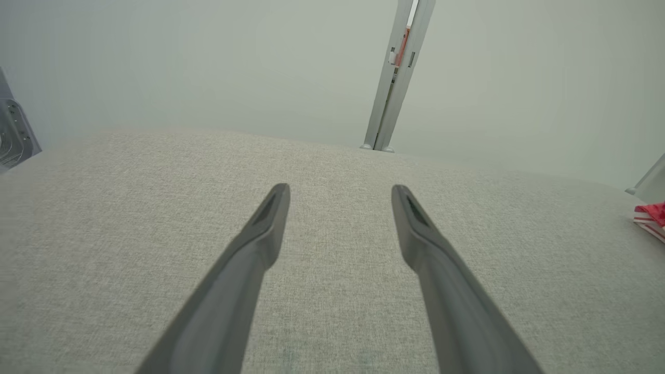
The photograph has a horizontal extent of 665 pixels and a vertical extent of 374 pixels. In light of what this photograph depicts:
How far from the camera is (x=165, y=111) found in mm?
677

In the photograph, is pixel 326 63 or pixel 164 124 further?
pixel 164 124

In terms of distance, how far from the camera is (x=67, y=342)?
5.56 inches

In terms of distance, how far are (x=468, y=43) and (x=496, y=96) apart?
0.173 meters

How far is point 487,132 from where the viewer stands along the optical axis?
0.733m

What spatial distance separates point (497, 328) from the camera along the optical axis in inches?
2.12

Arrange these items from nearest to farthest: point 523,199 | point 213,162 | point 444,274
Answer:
point 444,274
point 213,162
point 523,199

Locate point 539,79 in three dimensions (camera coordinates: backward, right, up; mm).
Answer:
(-654, 549, 260)

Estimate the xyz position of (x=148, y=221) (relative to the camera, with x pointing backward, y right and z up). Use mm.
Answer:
(-223, -168, -40)

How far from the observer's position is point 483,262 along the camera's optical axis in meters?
0.244

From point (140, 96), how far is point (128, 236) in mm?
618

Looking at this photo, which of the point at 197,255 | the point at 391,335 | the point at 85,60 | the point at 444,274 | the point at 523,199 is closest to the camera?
the point at 444,274

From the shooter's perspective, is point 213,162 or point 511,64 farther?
point 511,64

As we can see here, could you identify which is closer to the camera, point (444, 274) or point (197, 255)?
point (444, 274)

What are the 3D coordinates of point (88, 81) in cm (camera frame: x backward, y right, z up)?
(-62.4, -63.9, 24.9)

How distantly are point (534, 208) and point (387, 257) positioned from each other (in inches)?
10.31

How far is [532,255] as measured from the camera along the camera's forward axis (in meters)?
0.262

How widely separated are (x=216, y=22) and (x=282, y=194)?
2.105 feet

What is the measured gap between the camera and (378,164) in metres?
0.381

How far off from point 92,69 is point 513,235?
3.103 ft

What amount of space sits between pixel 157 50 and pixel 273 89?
288 mm

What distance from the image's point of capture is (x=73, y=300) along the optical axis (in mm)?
160

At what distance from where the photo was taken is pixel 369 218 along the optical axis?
270mm
